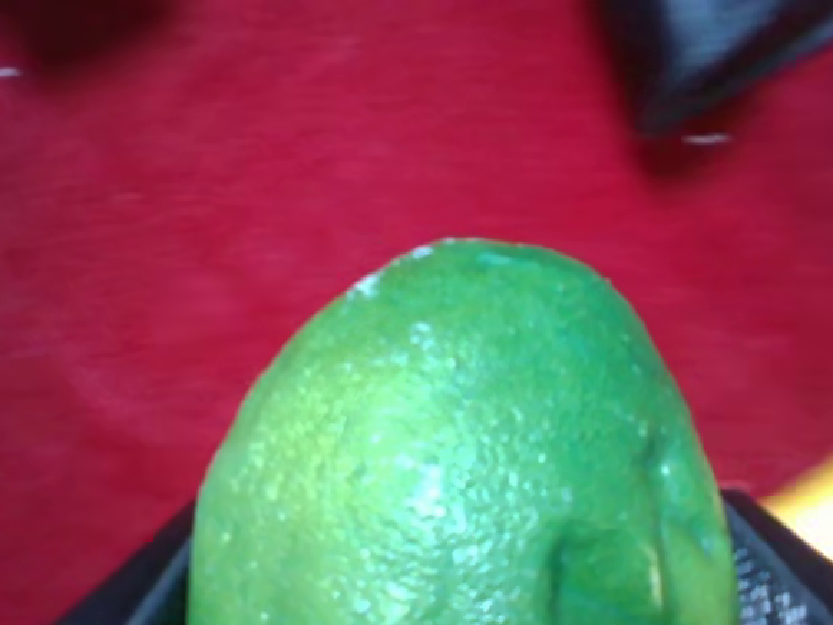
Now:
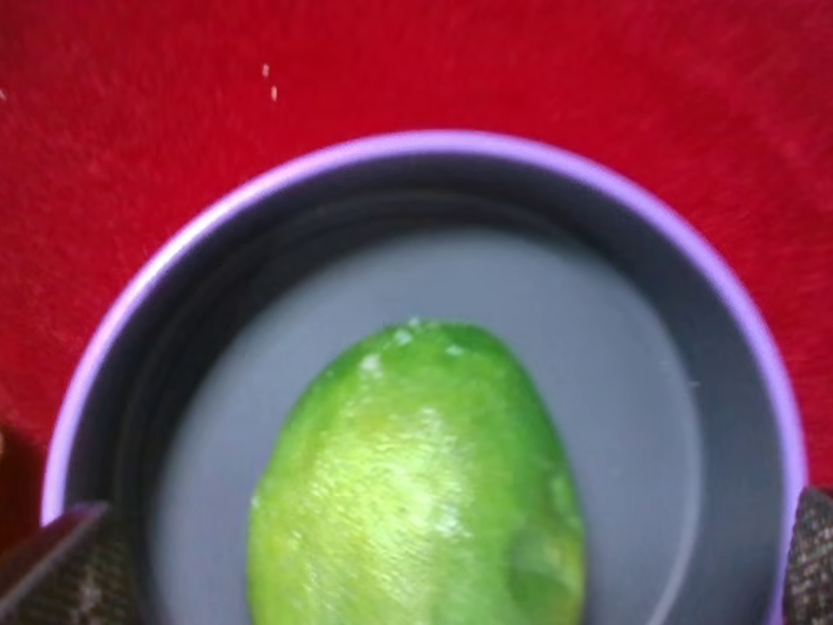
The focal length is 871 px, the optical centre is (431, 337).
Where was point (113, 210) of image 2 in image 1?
out of view
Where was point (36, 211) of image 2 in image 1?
out of view
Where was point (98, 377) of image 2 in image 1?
out of view
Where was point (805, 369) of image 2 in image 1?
out of view
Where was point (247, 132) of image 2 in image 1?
out of view
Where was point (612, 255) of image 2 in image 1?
out of view
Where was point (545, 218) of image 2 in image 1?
out of view
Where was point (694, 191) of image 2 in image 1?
out of view
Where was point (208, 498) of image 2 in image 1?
out of view
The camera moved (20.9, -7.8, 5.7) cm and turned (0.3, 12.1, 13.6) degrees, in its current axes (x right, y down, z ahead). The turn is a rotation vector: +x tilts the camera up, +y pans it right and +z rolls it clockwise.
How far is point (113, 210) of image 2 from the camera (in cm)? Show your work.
In image 1: out of view, so can't triangulate
Depth ≈ 19.5 cm
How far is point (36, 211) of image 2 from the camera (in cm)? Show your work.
In image 1: out of view, so can't triangulate
Depth ≈ 19.2 cm
